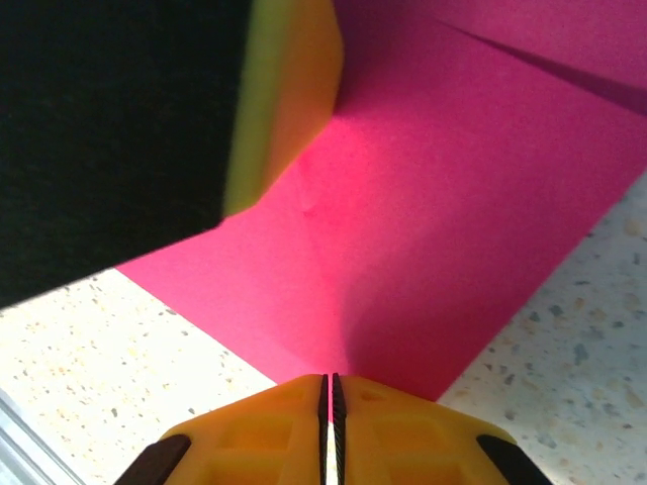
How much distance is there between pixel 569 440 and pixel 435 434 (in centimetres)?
3.8

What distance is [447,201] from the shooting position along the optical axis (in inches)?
3.01

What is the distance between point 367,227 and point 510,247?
0.028m

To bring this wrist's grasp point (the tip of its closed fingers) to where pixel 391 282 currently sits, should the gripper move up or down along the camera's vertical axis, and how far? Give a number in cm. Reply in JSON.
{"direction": "up", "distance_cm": 2.7}

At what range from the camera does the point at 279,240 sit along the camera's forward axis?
0.319 ft

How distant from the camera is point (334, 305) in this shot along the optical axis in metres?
0.097

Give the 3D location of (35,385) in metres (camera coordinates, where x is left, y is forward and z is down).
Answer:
(0.138, 0.187, 0.067)

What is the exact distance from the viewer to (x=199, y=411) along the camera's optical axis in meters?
0.135

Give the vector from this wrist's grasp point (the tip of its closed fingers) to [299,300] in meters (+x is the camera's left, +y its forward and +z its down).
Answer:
(0.008, 0.008, -0.021)

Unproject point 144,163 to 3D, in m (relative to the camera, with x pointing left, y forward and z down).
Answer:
(0.019, 0.041, -0.009)

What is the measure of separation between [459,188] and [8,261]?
6.8cm

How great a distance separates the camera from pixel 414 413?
2.73 inches

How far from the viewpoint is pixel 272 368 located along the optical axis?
0.369 ft

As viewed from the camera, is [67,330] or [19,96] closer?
[19,96]

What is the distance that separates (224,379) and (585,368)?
0.096 meters

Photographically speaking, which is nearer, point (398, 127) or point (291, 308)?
point (398, 127)

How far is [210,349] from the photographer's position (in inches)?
4.79

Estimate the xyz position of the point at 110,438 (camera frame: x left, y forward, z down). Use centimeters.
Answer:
(9.4, 17.1, 8.4)

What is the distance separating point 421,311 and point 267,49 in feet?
0.207

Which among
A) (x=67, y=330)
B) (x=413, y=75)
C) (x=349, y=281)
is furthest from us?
(x=67, y=330)

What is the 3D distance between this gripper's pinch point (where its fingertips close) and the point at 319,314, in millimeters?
19

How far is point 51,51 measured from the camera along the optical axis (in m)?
0.032

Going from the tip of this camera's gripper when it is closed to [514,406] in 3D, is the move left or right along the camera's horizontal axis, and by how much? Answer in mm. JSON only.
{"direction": "right", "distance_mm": 39}

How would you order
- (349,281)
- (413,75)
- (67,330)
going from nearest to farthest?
(413,75) → (349,281) → (67,330)

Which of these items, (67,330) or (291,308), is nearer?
(291,308)

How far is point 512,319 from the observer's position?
0.257 feet
